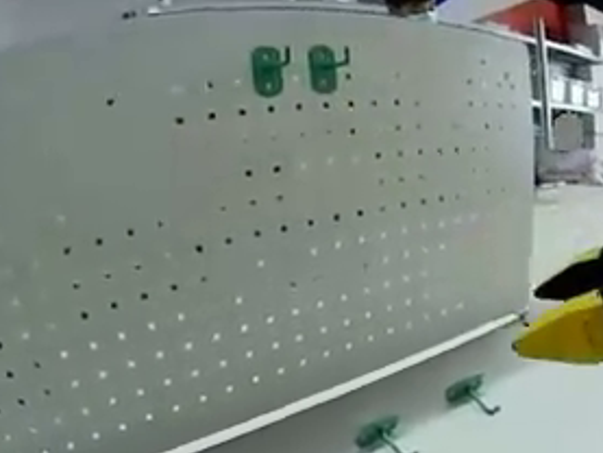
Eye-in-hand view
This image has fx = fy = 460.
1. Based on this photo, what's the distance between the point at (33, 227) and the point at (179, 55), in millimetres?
167 millimetres
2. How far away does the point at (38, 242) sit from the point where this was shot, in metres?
0.307 metres
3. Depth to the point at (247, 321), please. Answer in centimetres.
39.1 centimetres
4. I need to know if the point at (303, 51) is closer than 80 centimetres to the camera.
yep
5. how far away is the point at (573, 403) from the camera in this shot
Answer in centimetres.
35.5 centimetres
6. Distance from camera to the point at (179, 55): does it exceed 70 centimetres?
nope
